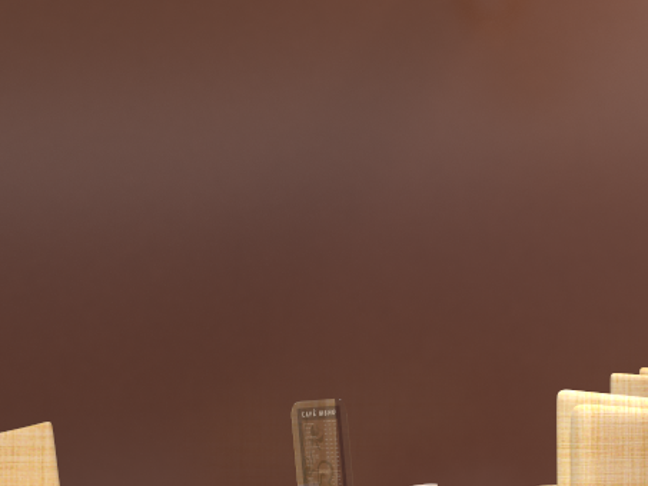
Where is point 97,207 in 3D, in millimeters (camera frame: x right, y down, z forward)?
(-896, -134, 5242)

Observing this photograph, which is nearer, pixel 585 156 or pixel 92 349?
pixel 585 156

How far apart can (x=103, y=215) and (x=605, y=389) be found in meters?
2.12

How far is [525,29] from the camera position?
4.93 m

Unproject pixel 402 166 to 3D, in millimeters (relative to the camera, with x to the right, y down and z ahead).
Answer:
(311, -299, 5017)

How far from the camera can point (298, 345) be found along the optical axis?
5.05m

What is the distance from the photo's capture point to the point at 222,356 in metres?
5.11

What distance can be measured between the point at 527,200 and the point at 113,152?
5.48 ft

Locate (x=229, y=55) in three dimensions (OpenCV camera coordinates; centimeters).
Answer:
(-37, -74, 521)

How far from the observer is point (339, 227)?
5.05 metres

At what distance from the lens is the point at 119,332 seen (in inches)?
204

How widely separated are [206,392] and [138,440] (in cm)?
34

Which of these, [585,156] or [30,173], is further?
[30,173]

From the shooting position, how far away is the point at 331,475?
353 centimetres

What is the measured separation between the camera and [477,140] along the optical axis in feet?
16.2

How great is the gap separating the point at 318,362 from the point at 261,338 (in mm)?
250

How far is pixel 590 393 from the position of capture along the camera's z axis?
1869 millimetres

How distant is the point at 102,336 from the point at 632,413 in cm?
413

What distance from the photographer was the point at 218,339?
5116mm

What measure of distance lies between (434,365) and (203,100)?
1.41m

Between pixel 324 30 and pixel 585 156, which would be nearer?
pixel 585 156
